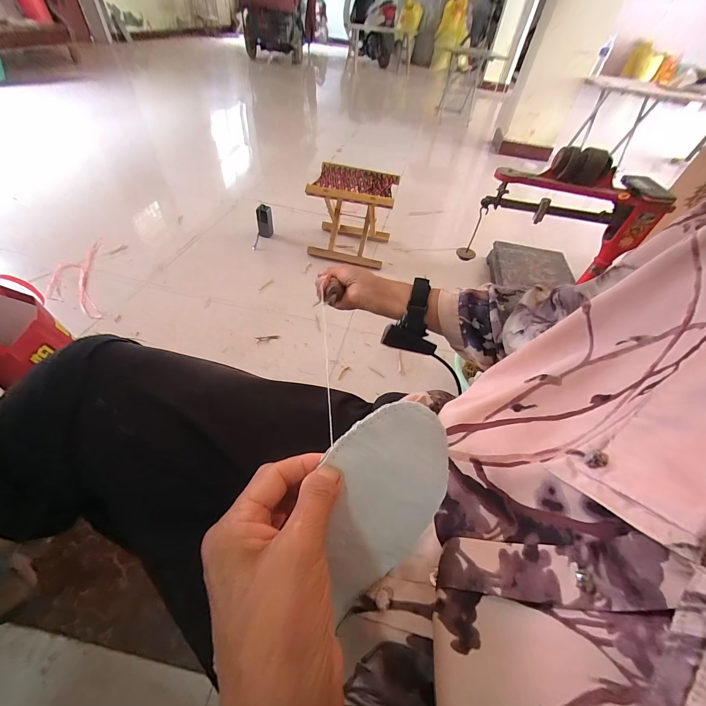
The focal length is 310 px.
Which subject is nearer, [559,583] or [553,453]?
[559,583]

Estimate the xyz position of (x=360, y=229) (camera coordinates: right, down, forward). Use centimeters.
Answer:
(3.4, -57.2, 143.2)

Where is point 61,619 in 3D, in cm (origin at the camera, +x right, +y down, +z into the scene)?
(-50.3, 45.9, 53.2)

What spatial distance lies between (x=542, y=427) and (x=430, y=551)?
0.111 metres

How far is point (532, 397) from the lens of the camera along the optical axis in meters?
0.223

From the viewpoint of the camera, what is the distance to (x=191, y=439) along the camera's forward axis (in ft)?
0.819

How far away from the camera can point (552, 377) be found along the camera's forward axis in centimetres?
22.0

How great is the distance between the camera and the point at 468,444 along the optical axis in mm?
227

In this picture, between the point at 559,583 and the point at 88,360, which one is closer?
the point at 559,583

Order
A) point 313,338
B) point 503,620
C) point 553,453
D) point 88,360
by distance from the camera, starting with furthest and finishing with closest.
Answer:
point 313,338 > point 88,360 > point 553,453 > point 503,620

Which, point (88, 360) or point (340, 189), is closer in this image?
point (88, 360)

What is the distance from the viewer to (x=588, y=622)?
0.461ft

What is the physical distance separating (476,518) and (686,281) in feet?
0.628

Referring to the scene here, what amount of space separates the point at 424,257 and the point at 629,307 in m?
1.289

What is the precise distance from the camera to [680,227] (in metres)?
0.204

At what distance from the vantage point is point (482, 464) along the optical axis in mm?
212

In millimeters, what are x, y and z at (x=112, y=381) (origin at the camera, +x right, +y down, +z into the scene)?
(-185, 22, 237)

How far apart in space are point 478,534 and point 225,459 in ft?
0.649

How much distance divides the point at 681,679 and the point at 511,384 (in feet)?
0.565

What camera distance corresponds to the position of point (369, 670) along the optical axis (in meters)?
0.178

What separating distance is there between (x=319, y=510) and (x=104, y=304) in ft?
4.023

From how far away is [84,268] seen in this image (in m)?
1.138

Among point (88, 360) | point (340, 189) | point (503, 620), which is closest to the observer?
point (503, 620)
